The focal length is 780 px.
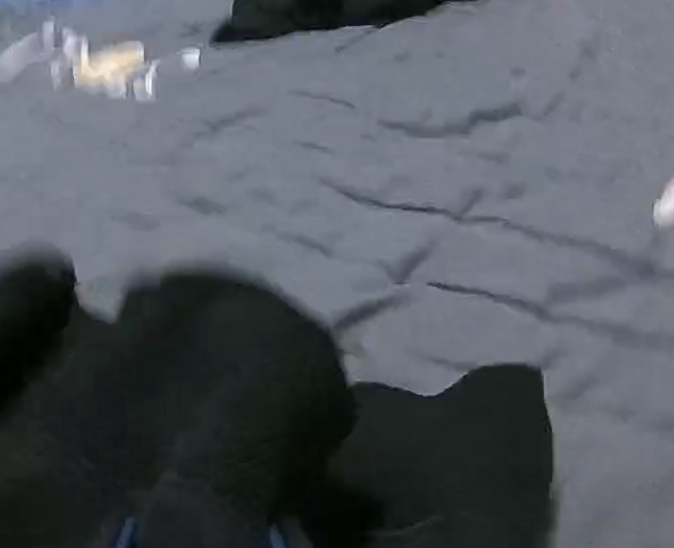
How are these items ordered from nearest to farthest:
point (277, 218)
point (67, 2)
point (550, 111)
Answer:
point (277, 218)
point (550, 111)
point (67, 2)

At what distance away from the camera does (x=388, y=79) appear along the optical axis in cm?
51.3

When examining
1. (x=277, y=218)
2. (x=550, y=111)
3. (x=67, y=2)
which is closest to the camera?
(x=277, y=218)

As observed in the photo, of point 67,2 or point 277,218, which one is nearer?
point 277,218

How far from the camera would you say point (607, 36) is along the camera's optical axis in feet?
1.819

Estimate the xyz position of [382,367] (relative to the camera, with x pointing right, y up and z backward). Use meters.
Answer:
(0.018, -0.036, -0.298)

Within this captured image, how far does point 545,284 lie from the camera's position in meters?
0.330

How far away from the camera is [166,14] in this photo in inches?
27.00

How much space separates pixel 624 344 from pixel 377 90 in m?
0.266

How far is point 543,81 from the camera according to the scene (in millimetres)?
492

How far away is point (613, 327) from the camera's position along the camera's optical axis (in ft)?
0.999

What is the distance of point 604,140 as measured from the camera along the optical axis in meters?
0.423

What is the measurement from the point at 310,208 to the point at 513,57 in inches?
8.99

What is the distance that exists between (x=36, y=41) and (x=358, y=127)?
37.4 centimetres

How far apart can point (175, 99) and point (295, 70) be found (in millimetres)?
88

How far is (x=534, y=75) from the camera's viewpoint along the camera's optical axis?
1.646 feet

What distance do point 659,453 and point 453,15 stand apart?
44.9cm

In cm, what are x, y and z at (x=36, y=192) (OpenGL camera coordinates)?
(-18.2, 5.3, -44.7)

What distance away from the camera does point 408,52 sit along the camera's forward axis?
0.549 m

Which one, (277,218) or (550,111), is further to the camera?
(550,111)

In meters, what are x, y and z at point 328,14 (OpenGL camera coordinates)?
(-0.002, 0.211, -0.605)

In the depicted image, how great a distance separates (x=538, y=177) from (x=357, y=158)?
10.0 centimetres
